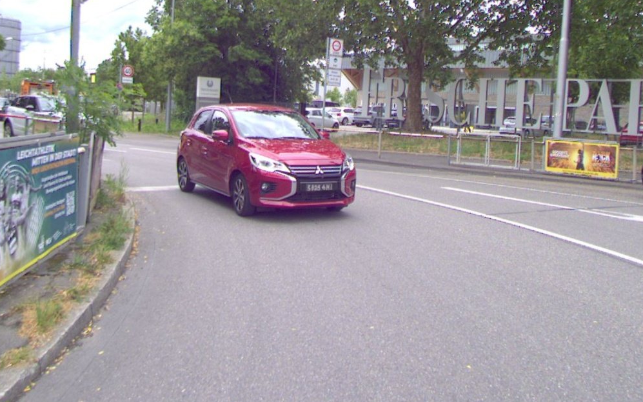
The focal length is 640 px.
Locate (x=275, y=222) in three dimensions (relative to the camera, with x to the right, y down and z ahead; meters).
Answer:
(-0.59, 0.26, 8.13)

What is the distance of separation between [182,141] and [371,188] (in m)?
3.48

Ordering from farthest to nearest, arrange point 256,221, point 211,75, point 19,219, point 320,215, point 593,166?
point 211,75 → point 593,166 → point 320,215 → point 256,221 → point 19,219

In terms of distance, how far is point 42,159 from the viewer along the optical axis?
186 inches

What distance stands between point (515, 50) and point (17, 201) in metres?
28.9

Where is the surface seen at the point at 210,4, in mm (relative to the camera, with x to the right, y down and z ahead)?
(-6099, -10365, 33997)

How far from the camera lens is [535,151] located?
2223 centimetres

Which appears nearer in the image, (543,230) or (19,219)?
(19,219)

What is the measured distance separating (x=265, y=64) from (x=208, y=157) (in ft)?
117

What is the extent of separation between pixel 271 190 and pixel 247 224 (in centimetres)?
57

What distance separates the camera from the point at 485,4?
28.3 meters

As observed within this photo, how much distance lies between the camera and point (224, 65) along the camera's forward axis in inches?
1450

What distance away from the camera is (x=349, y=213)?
892 centimetres

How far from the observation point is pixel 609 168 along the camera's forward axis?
1746 centimetres

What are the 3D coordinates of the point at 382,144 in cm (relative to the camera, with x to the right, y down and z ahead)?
(236, -217, 2552)

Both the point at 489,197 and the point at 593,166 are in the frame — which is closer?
the point at 489,197

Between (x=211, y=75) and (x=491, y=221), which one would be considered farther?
(x=211, y=75)

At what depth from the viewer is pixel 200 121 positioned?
1045 cm

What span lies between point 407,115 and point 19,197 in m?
26.2

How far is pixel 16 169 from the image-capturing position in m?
4.27

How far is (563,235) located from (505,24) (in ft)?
74.8

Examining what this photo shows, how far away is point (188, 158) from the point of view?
10431 mm

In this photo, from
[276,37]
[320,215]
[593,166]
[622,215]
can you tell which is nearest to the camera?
[320,215]
